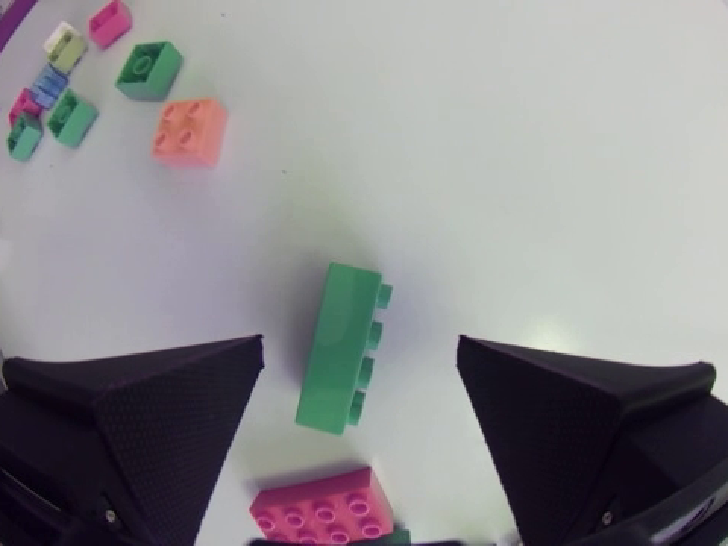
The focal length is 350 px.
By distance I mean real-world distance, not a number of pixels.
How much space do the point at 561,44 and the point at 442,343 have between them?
0.188 m

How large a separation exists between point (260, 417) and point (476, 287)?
0.392ft

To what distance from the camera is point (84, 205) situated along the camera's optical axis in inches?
6.50

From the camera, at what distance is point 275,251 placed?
0.155 m

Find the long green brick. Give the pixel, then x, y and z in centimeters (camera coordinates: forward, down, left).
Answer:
(342, 349), at (12.0, 2.7, 0.8)

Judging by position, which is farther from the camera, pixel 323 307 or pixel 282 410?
pixel 282 410

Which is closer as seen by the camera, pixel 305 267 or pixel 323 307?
pixel 323 307

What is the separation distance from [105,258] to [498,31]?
0.265 meters

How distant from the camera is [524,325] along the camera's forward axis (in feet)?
0.481

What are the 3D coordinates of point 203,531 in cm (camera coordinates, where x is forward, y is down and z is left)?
(15.2, 16.2, 9.8)

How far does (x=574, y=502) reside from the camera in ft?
0.162

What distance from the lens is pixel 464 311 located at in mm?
149

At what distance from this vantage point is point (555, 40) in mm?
150

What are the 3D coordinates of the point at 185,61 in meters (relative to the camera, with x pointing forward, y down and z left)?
(0.164, -0.130, 0.111)

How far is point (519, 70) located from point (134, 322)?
0.828ft

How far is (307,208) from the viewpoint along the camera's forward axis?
0.155m

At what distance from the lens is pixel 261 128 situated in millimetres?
158
